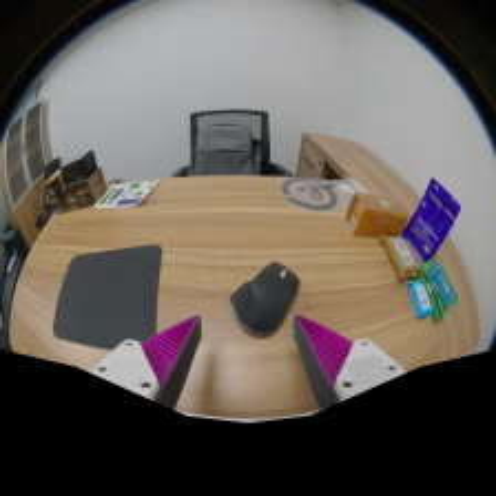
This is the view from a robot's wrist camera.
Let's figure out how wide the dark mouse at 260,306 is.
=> Around 65 mm.
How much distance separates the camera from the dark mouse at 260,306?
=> Around 235 mm.
